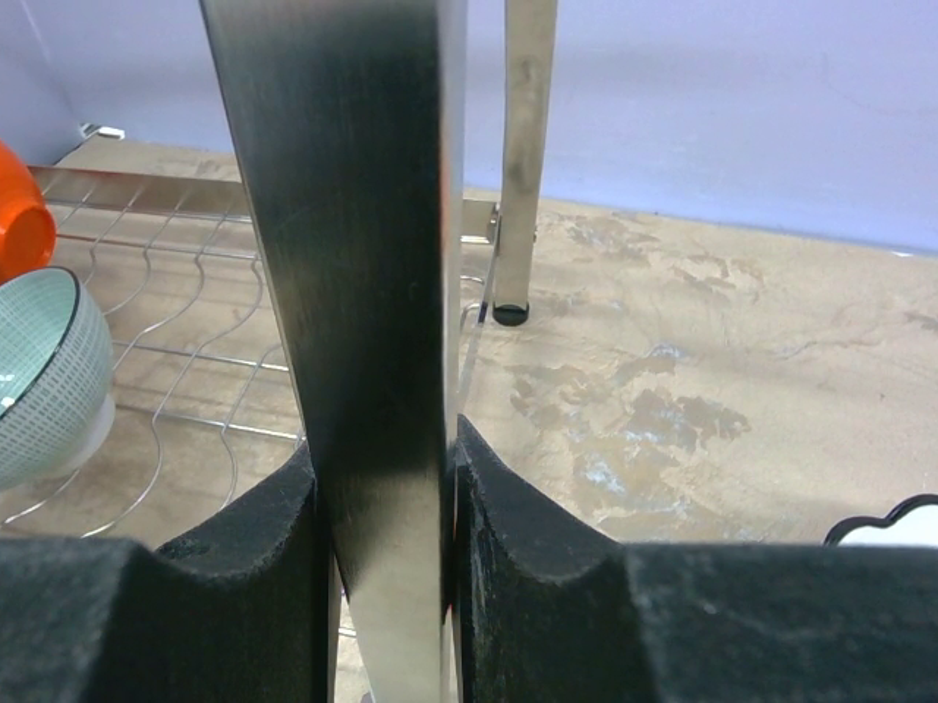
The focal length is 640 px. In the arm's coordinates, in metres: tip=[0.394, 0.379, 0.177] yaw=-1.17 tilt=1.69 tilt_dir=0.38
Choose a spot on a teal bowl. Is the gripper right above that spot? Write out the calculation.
Teal bowl: at (22, 350)
Going straight down, the gripper lands at: (437, 679)
Error right in the image ≈ -0.184 m
Error up in the image ≈ 0.119 m
Image right, in the arm's axes = (cos(yaw), sin(yaw)) = (cos(-1.17), sin(-1.17)) = (0.390, -0.921)
Image up, in the arm's axes = (-sin(yaw), cos(yaw)) = (0.921, 0.390)
Move = error right × image right + error up × image up = -0.184 × (0.390, -0.921) + 0.119 × (0.921, 0.390) = (0.038, 0.216) m
New position = tip + move = (0.394, 0.379) + (0.038, 0.216) = (0.432, 0.595) m
Distance to move = √(0.038² + 0.216²) = 0.219 m
Lined up (within 0.02 m)? 0.219 ≥ 0.02, so no
